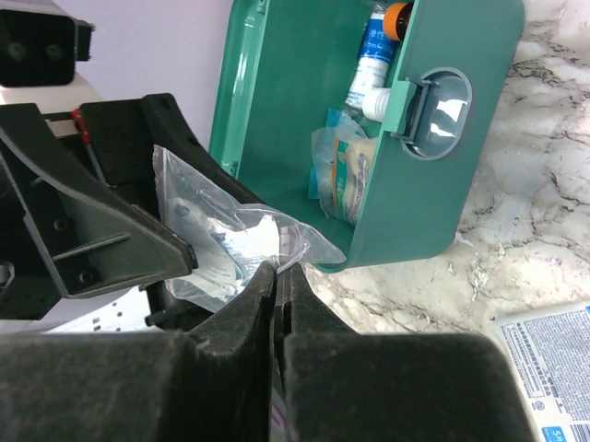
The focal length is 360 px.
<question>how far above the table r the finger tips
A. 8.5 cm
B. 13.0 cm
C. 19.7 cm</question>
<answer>C. 19.7 cm</answer>
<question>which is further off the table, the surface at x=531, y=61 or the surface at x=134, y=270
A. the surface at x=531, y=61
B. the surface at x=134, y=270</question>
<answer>B. the surface at x=134, y=270</answer>
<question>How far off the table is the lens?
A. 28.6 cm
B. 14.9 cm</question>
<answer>A. 28.6 cm</answer>
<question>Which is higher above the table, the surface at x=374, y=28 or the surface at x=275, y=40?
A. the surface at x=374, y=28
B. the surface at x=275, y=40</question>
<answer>B. the surface at x=275, y=40</answer>
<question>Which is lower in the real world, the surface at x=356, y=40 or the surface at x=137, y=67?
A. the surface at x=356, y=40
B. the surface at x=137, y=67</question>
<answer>A. the surface at x=356, y=40</answer>
